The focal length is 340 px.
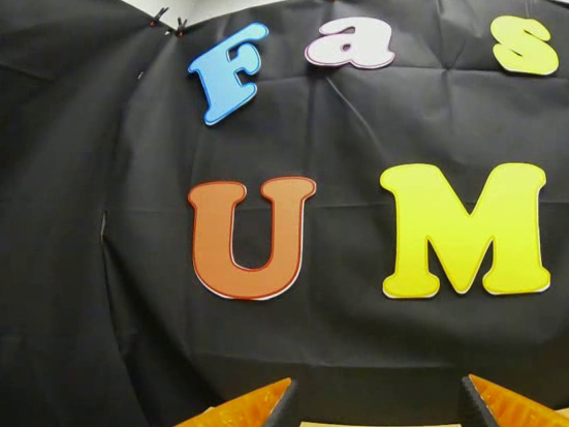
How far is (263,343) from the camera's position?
2.187 ft

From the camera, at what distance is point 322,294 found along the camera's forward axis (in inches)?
25.27

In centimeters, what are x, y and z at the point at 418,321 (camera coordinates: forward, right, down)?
(56.1, 25.0, 23.5)

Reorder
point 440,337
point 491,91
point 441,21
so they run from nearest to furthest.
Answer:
1. point 440,337
2. point 491,91
3. point 441,21

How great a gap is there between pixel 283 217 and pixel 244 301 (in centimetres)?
22.2

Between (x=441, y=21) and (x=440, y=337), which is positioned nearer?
(x=440, y=337)

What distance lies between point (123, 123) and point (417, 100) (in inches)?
32.34

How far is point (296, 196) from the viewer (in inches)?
27.61

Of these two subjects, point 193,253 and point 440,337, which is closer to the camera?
point 440,337

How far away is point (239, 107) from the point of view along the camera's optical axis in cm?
82.8

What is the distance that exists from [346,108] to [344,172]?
6.99 inches

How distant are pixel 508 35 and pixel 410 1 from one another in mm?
302

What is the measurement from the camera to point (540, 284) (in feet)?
1.59

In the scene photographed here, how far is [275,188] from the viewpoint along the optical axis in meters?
0.72

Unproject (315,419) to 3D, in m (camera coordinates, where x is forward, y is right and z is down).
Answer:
(0.605, 0.034, 0.514)

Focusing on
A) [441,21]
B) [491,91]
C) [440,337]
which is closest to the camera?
[440,337]

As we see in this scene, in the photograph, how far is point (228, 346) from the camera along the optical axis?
69.3cm

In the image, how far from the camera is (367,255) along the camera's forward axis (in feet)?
2.06

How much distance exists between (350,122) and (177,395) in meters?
0.88

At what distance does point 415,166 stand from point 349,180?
0.459ft

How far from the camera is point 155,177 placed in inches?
32.55

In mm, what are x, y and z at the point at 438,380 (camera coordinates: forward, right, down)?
(527, 288, 383)

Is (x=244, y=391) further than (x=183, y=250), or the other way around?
(x=183, y=250)
